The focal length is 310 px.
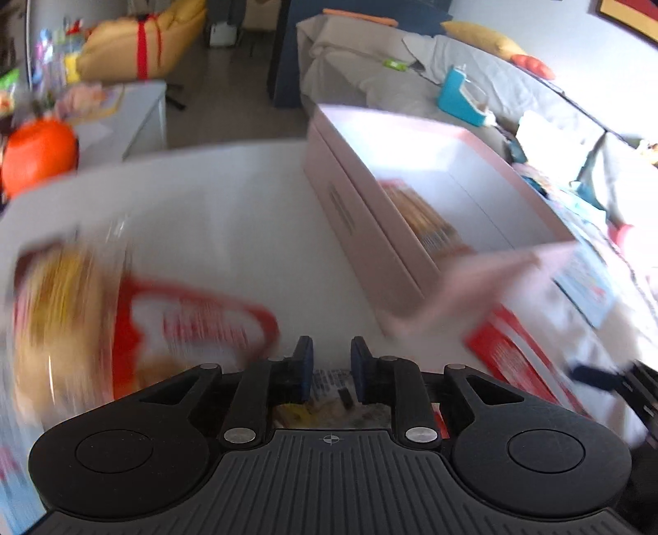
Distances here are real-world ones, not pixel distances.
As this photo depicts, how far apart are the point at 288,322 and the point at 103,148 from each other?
1.899 feet

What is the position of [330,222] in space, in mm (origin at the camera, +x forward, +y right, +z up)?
(248, 1, 41)

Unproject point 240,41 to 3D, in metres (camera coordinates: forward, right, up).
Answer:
(2.563, -0.966, 2.520)

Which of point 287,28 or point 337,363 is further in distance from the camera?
point 287,28

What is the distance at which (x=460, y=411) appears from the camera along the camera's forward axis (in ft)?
0.240

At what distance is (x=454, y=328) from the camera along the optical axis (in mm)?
206

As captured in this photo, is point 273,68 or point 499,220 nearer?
point 499,220

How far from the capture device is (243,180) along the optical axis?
10.32 inches

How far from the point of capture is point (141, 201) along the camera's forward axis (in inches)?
8.63

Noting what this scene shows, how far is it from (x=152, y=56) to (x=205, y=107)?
506mm

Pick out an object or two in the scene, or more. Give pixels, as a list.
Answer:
- small wrapper (329,405)

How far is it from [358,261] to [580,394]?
0.758ft

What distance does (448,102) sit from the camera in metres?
0.805

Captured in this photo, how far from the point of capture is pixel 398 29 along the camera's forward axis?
131.4cm

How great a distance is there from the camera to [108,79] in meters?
0.989

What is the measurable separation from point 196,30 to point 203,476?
1.825 meters

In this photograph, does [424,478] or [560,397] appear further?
[560,397]

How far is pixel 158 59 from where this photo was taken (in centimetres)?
108.4
